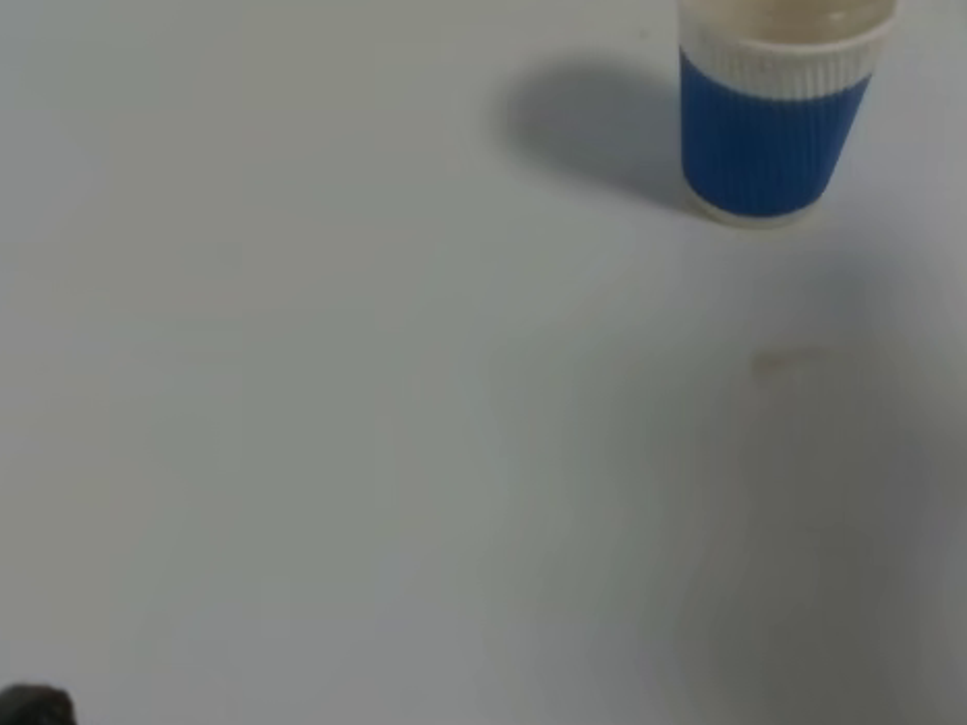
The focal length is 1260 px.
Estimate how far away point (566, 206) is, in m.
0.496
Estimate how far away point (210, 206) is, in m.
0.504
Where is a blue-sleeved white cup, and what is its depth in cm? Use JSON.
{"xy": [767, 106], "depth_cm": 42.4}
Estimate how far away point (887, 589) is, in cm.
39.1
